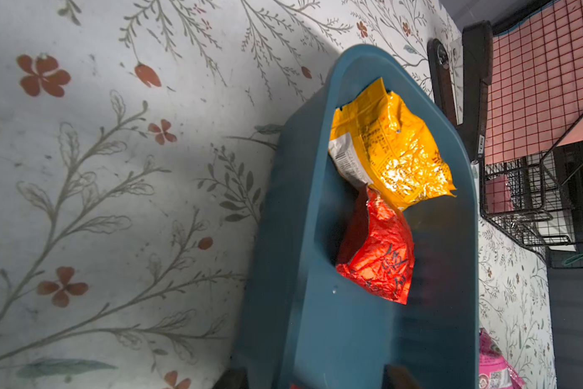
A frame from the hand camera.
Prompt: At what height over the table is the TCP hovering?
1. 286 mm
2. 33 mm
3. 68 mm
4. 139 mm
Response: 3

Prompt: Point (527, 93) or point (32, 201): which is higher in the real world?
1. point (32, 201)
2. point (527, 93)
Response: 2

